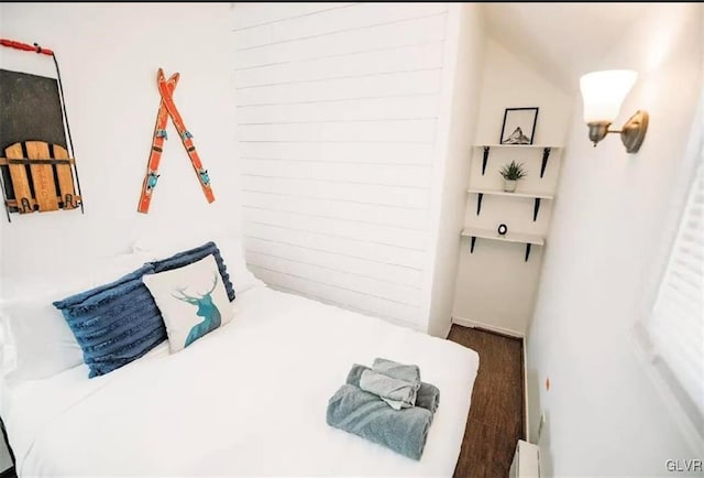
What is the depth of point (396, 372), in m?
1.274
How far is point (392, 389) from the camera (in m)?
1.232
